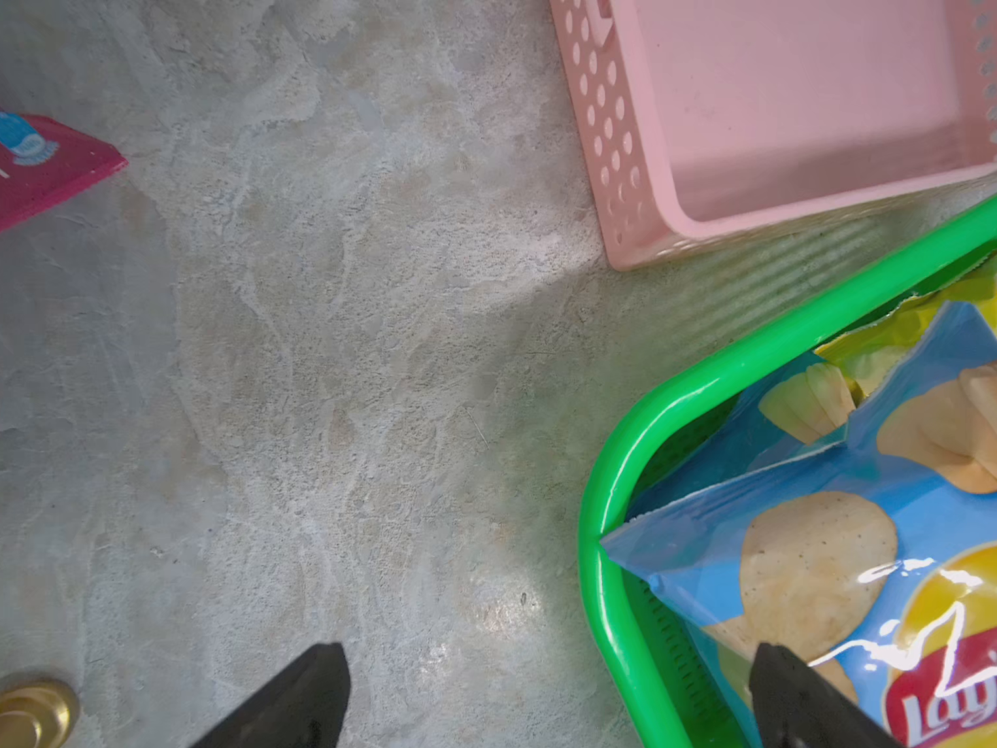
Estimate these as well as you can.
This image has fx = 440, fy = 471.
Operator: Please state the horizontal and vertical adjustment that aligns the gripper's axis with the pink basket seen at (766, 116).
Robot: Move the gripper 5.4 in right and 4.6 in up.
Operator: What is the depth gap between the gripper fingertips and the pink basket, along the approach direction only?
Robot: 10.4 in ahead.
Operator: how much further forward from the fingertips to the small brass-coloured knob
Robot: Estimated 1.8 in.
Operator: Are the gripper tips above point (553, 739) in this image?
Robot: Yes.
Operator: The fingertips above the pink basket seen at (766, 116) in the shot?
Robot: No.
